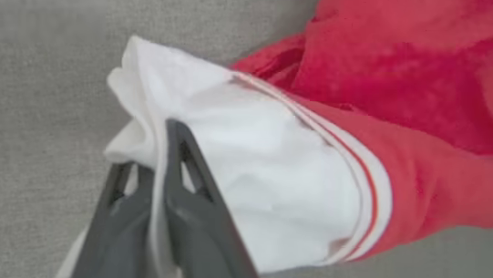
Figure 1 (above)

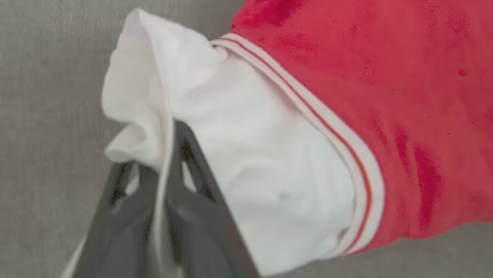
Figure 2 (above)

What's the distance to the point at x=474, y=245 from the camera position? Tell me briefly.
Depth: 257 mm.
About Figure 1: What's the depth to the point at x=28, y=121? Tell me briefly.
About 216 mm from the camera.
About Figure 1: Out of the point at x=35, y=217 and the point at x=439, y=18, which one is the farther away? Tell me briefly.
That's the point at x=439, y=18.
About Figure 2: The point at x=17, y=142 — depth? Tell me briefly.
207 mm.
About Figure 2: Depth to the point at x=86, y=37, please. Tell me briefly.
Roughly 230 mm from the viewpoint.
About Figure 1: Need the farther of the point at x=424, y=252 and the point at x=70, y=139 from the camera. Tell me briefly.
That's the point at x=424, y=252.
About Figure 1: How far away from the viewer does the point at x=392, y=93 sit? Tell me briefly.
256 mm or so.
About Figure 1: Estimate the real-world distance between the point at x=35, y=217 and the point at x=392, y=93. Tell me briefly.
Around 197 mm.
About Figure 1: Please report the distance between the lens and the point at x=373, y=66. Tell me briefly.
The point at x=373, y=66 sits about 246 mm away.
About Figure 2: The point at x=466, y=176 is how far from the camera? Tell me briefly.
220 mm or so.
